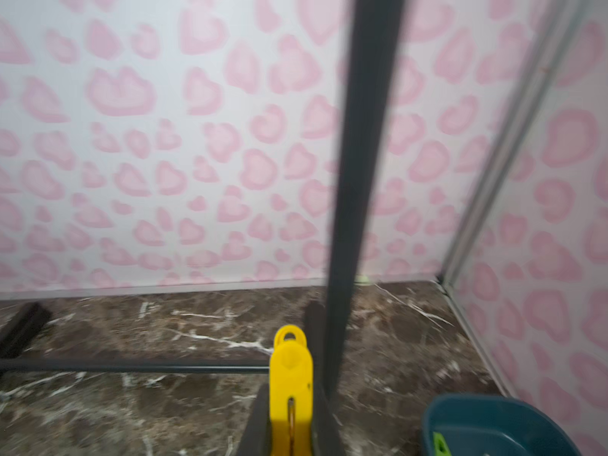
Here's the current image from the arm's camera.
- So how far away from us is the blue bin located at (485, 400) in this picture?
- ~34.0 cm
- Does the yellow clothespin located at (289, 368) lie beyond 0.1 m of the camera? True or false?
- false
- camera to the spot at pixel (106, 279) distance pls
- ~55.7 cm
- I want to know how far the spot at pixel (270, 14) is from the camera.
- ~33.3 cm
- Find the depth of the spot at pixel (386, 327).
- ~49.2 cm
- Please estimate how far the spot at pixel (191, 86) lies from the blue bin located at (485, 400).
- ~56.5 cm
